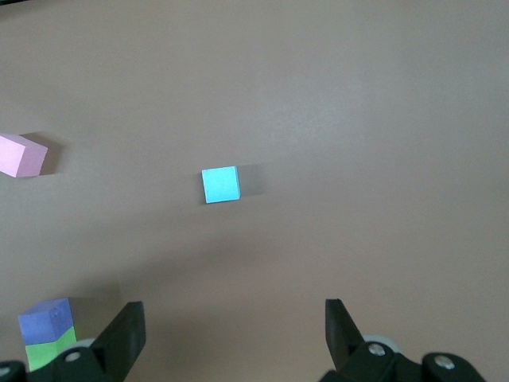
I need to know whether the cyan cube @ (221, 187) is less than 70 cm from the hand's fingertips.
Yep.
